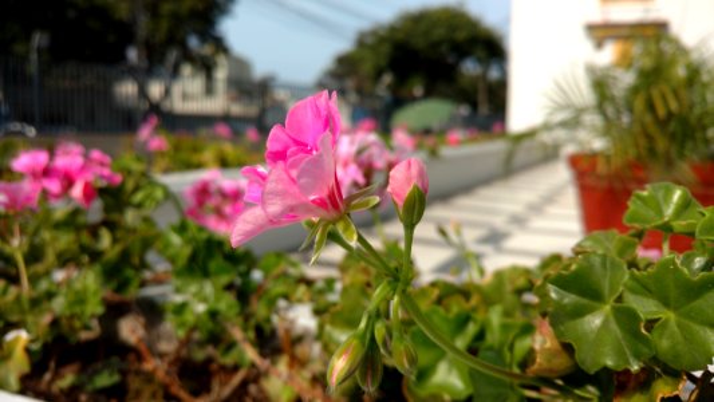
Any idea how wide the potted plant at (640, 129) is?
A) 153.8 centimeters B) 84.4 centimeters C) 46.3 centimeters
B
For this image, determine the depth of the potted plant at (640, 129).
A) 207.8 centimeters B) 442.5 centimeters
B
